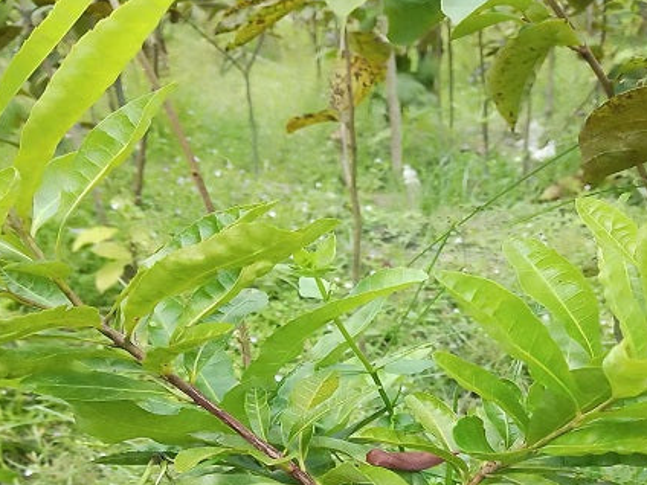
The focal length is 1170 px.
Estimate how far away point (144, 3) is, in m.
0.581
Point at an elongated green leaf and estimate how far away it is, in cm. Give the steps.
Location: (214, 260)
Endpoints: (122, 296), (331, 220)
Apparent size = √((331 − 122)² + (296 − 220)²) = 222 px
Actual size ≈ 11.4 cm
Distance from the camera = focal length × actual size ÷ apparent size = 1170 × 11.4 ÷ 222 = 60.1 cm
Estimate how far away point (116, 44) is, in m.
0.591
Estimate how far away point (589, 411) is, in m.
0.632
